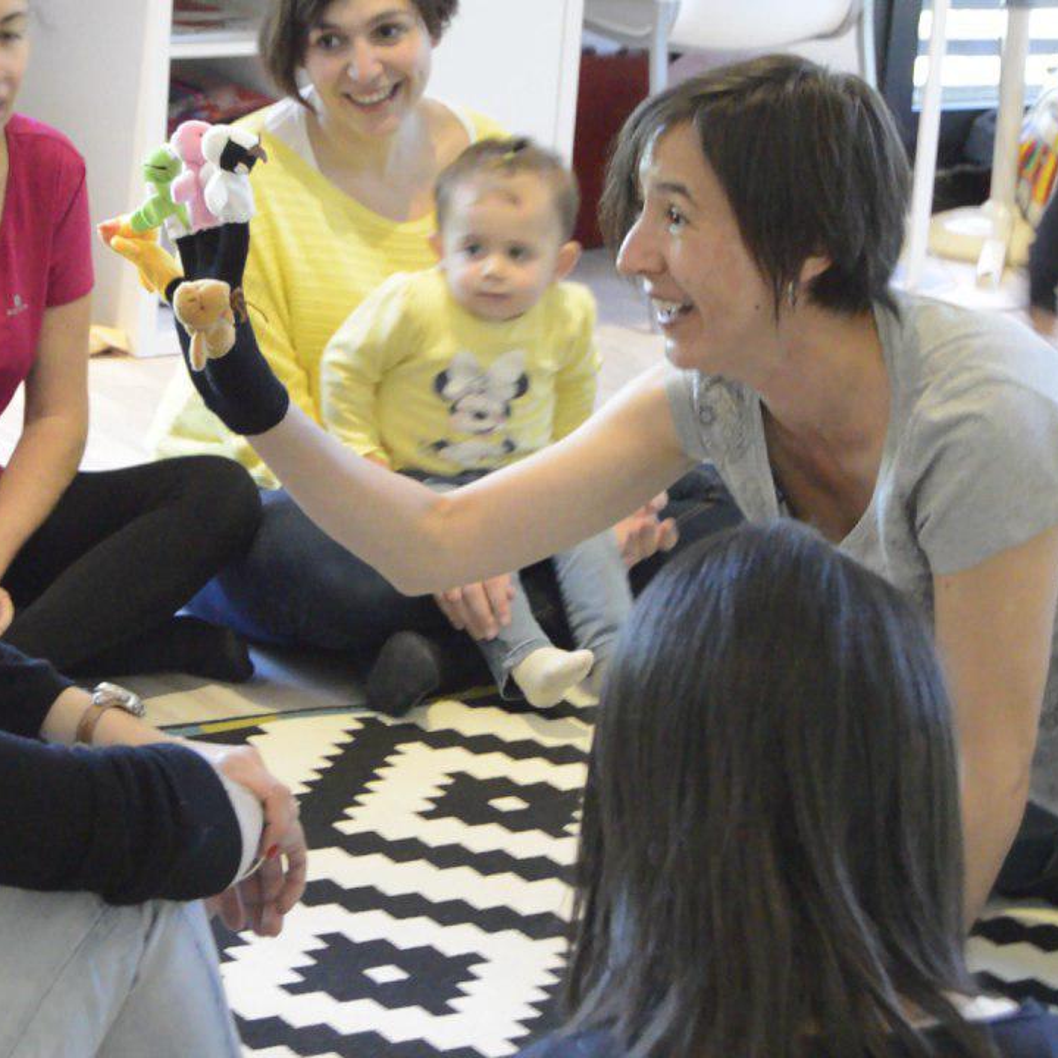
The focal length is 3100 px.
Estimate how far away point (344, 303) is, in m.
3.879
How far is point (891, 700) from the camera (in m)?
2.110
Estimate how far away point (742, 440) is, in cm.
281.8
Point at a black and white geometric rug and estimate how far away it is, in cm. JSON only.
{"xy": [490, 888], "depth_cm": 319.0}
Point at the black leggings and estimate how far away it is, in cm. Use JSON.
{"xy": [49, 581], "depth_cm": 368.7}
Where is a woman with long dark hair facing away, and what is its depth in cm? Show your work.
Location: (782, 828)
Edges: (726, 534), (822, 1052)
Size in pixels = sqrt((822 - 726)^2 + (1052 - 534)^2) = 527 px
Physical size ≈ 36.0 cm
Depth = focal length * physical size / size in pixels = 3100 * 36.0 / 527 = 211.8 cm
